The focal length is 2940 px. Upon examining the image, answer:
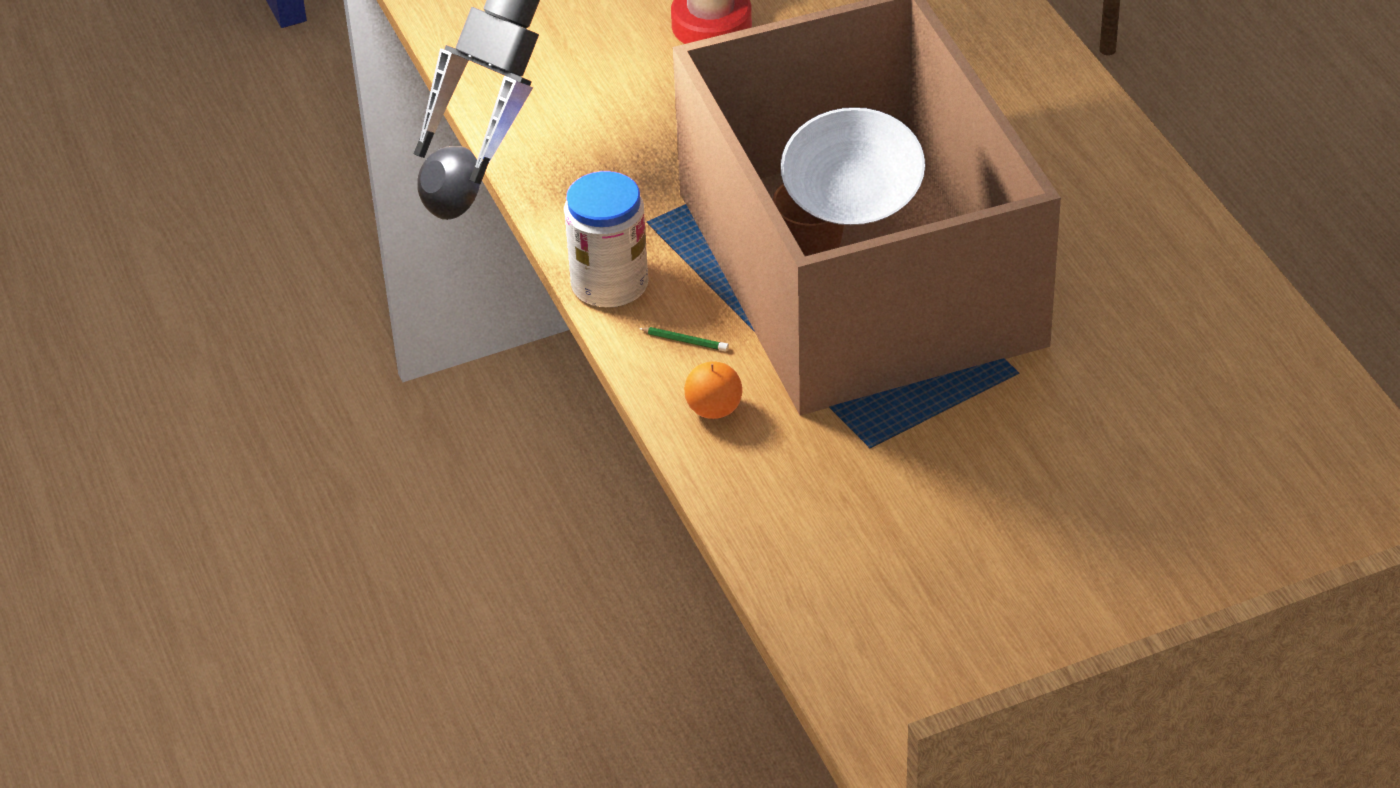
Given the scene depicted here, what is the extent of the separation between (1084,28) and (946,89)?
1.736 meters

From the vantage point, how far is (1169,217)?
3438 mm

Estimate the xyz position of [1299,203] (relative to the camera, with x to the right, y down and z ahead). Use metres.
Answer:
(0.958, -0.304, 4.694)

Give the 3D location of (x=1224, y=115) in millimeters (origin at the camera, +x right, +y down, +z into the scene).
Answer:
(867, -460, 4856)

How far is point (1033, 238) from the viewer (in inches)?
124.53

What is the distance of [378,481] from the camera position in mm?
4323

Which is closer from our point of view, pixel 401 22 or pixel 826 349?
pixel 826 349

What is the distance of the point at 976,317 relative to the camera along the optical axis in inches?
126.62

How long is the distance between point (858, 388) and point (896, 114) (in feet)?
1.438

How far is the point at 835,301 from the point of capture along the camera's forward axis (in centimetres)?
312.4

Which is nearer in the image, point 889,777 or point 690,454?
point 889,777

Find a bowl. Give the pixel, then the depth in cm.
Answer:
(852, 166), 328.4 cm

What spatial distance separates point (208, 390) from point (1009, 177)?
65.48 inches

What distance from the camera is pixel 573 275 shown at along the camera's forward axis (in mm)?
3348

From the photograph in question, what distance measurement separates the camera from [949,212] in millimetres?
3452

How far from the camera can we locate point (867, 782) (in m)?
2.864

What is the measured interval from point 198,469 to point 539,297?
22.59 inches

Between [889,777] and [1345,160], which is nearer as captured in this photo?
[889,777]
